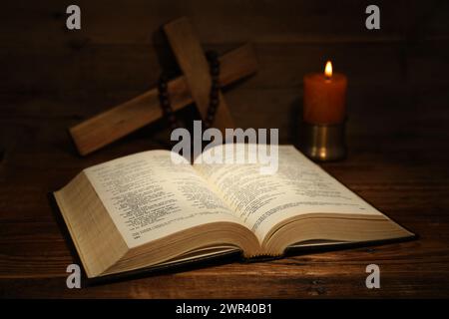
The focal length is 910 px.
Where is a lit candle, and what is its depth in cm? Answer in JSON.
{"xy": [324, 97], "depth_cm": 104.6}
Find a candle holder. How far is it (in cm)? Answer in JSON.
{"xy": [323, 142], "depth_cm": 106.0}
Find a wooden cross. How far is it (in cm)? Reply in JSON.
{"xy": [177, 92], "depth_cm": 110.5}
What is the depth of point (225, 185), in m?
0.916
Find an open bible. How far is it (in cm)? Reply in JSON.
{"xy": [210, 211], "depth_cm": 82.9}
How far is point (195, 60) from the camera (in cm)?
110.2
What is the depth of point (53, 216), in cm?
91.4
